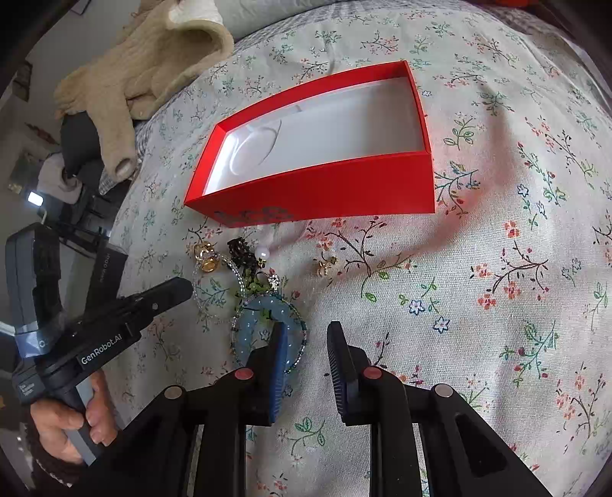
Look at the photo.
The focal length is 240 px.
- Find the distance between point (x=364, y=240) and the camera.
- about 14.1 cm
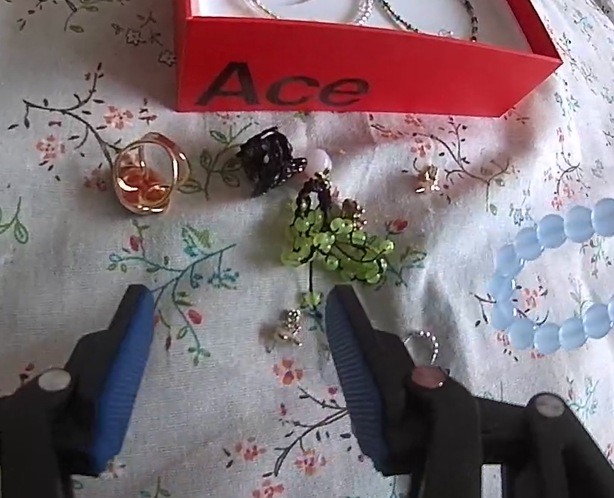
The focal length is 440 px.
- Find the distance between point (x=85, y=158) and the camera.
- about 14.1 cm
